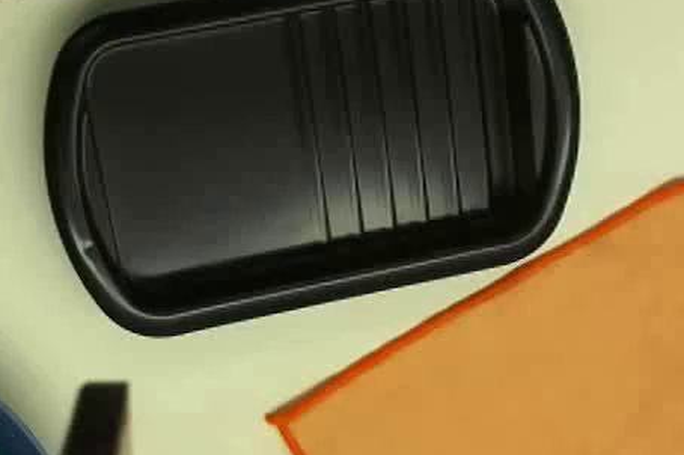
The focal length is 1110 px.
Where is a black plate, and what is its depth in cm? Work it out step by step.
Location: (315, 127)
Edges: (51, 192), (575, 87)
Span in pixels = √((575 − 51)² + (192 − 87)²) = 534 px
Real span ≈ 25.3 cm
Depth = focal length × real span ÷ span in pixels = 1110 × 25.3 ÷ 534 = 52.6 cm
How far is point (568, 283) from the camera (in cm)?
58.6
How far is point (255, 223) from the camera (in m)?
0.551
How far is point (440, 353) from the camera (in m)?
0.586
